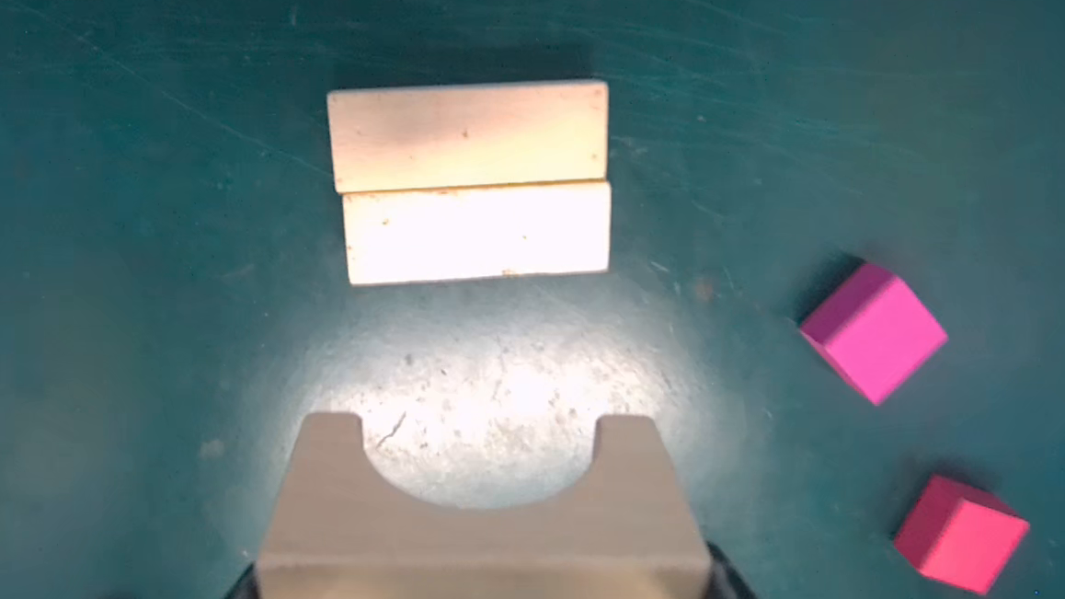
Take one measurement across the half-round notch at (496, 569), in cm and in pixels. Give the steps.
Actual span ≈ 5.9 cm
Edges: (257, 567), (710, 571)
Apparent span = sqrt((710 - 257)^2 + (571 - 567)^2) = 453 px
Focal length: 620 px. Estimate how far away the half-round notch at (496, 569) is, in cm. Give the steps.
Depth = focal length * actual span / apparent span = 620 * 5.9 / 453 = 8.1 cm
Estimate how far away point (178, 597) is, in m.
0.210
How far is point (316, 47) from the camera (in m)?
0.168
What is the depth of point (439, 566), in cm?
8.0
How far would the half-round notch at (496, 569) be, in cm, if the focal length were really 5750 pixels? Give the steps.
Depth = focal length * actual span / apparent span = 5750 * 5.9 / 453 = 74.9 cm
